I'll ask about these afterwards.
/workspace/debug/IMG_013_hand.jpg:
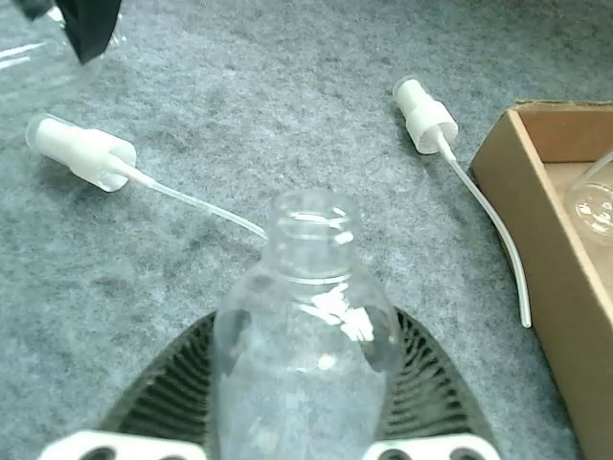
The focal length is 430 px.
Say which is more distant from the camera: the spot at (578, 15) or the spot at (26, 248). The spot at (578, 15).
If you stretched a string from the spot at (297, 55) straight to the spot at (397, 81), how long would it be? 6.3 centimeters.
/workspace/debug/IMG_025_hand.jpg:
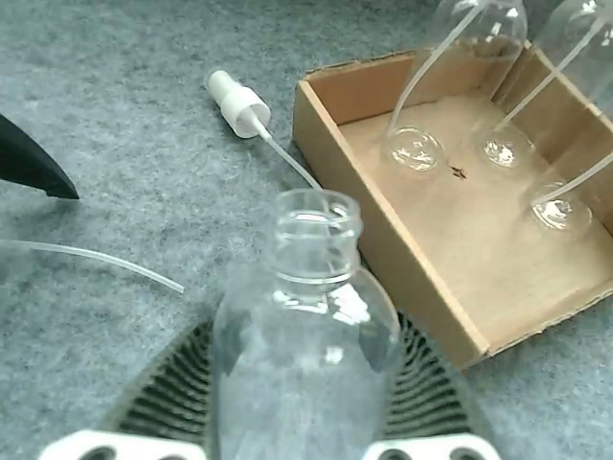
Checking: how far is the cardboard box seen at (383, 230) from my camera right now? 18.4 centimeters.
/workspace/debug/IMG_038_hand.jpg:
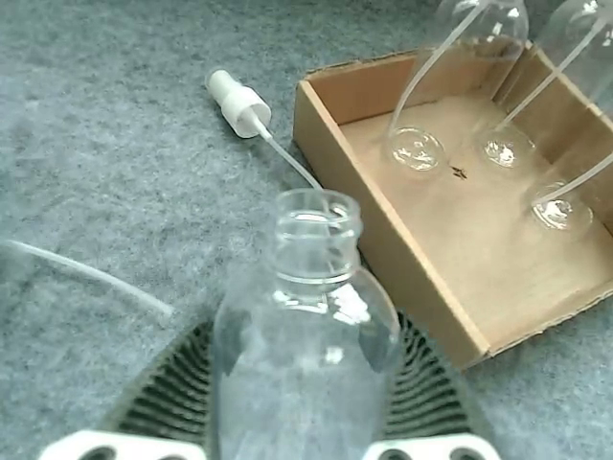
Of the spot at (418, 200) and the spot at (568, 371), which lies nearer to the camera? The spot at (568, 371).
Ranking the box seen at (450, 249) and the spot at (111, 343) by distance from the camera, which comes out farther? The box seen at (450, 249).
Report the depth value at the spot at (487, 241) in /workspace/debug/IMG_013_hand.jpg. 21.3 centimeters.
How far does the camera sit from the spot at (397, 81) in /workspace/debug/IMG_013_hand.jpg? 26.2 centimeters.
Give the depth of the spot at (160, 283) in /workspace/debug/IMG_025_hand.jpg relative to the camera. 19.5 centimeters.
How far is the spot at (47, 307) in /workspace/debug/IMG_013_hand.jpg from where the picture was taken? 16.7 centimeters.
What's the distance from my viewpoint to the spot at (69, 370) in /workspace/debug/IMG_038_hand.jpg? 17.1 centimeters.
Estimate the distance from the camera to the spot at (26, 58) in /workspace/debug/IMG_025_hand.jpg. 25.3 centimeters.
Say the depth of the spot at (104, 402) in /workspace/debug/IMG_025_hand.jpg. 16.7 centimeters.
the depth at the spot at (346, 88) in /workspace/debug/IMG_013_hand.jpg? 25.2 centimeters.
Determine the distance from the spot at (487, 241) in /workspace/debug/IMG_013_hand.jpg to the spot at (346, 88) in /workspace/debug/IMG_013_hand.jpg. 11.7 centimeters.
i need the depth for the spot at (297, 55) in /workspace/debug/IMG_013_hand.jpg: 26.0 centimeters.
